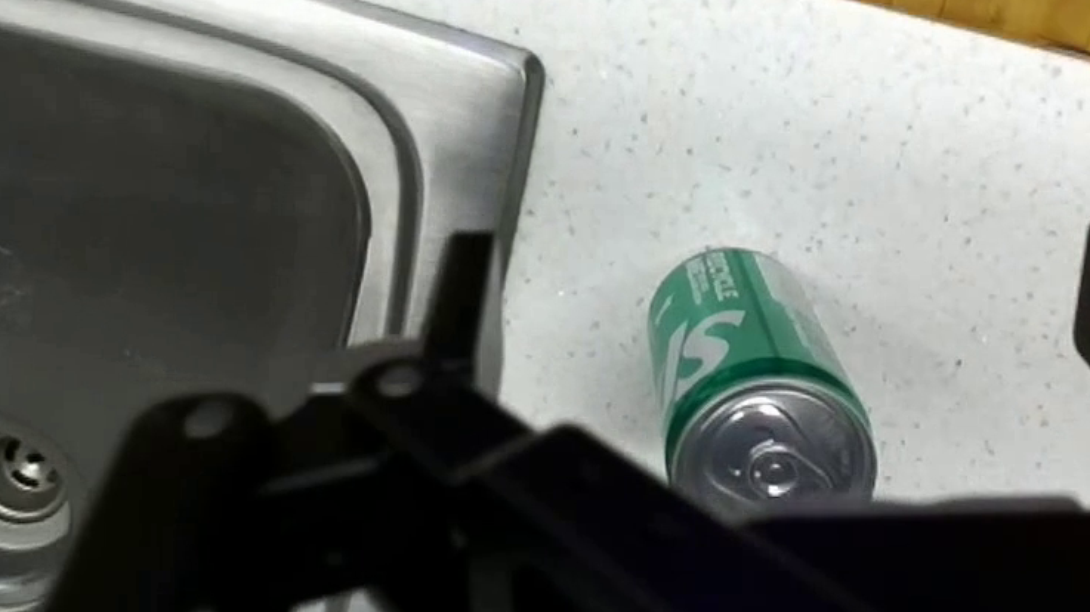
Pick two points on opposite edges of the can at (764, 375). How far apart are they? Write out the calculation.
Physical span ≈ 5.5 cm
Edges: (657, 391), (840, 365)
Span in the image = √((840 - 657)² + (391 - 365)²) = 185 px
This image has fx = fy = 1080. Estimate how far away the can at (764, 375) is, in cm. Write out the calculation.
Distance from the camera = focal length · physical span / span in the image = 1080 · 5.5 / 185 = 32.1 cm
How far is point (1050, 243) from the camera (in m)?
0.39
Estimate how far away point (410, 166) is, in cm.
37.5
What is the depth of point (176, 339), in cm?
40.7
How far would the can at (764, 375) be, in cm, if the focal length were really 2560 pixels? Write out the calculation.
Distance from the camera = focal length · physical span / span in the image = 2560 · 5.5 / 185 = 76.1 cm
